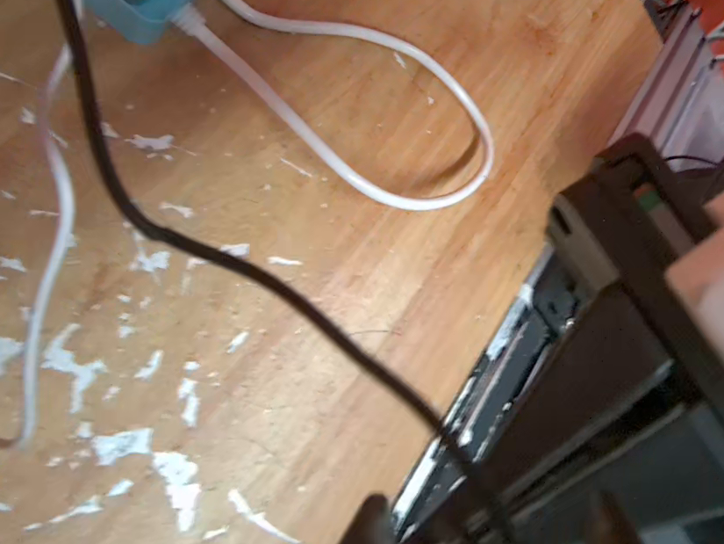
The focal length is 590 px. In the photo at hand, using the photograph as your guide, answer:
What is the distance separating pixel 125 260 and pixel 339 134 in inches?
5.27

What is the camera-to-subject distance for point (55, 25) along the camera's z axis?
30.0 centimetres

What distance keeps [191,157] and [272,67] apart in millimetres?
69

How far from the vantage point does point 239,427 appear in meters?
0.342

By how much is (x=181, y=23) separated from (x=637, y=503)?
29.1 centimetres

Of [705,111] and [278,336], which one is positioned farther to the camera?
[705,111]

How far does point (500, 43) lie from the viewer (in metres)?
0.440

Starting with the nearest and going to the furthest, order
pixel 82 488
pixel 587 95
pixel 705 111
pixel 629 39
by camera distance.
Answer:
pixel 82 488
pixel 587 95
pixel 629 39
pixel 705 111

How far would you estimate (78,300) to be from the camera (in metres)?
0.307

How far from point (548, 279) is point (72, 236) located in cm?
32.4

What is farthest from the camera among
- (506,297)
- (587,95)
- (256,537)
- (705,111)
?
(705,111)

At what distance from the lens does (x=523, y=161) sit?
1.476ft

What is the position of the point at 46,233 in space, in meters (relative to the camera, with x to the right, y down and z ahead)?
(-0.137, -0.019, 0.301)

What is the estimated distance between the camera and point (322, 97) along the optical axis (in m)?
0.366

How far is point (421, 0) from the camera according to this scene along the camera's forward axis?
0.403 metres

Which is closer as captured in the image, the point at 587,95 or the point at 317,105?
the point at 317,105

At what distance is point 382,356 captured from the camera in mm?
386

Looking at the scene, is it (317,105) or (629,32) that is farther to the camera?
(629,32)

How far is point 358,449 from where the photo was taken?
377mm

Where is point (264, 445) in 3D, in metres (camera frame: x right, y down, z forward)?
(-0.047, 0.084, 0.349)

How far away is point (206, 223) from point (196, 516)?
13.6 cm

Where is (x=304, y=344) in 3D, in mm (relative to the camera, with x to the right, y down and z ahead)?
(-29, 36, 360)

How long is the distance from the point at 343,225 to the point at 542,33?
246mm
